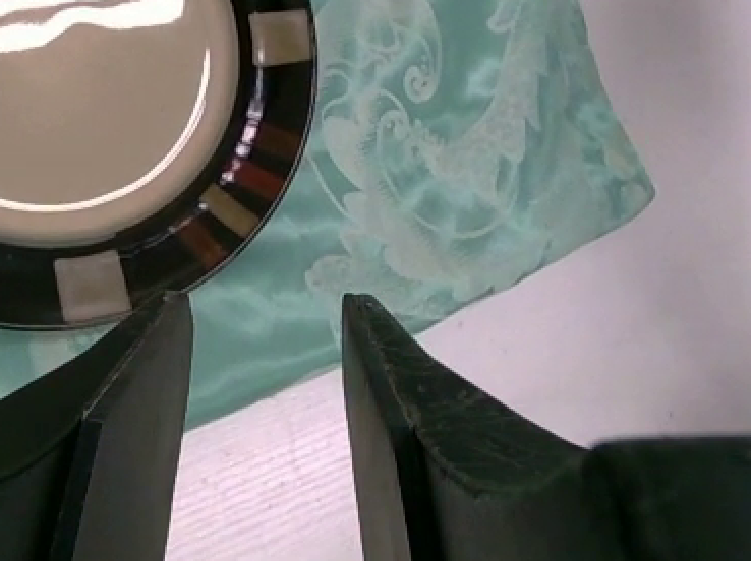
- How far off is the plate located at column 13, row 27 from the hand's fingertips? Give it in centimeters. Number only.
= 21
